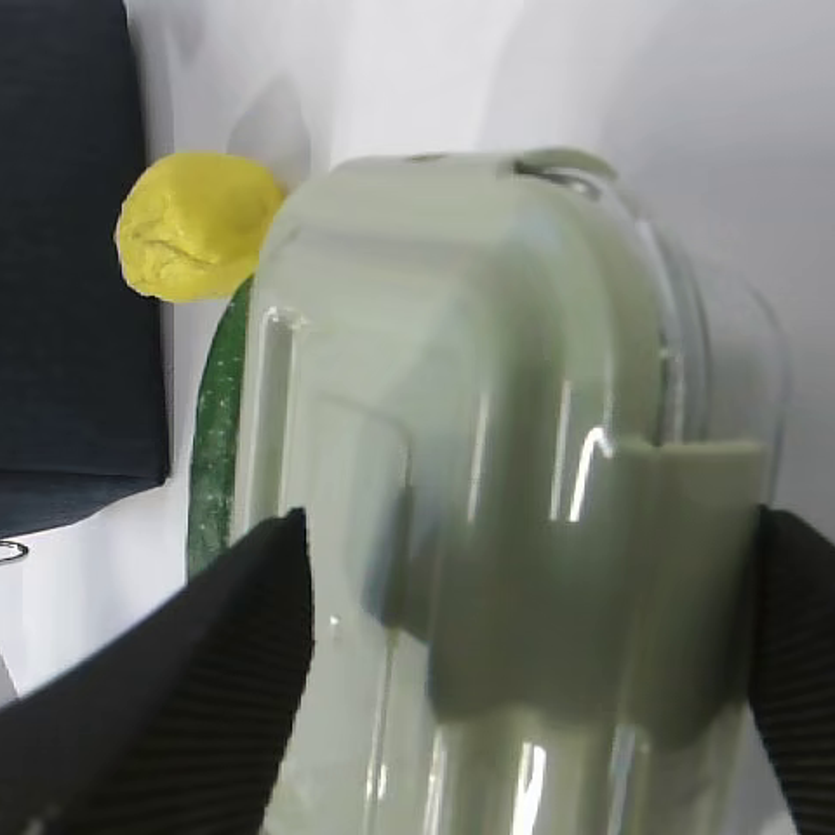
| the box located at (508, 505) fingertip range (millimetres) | 20 |
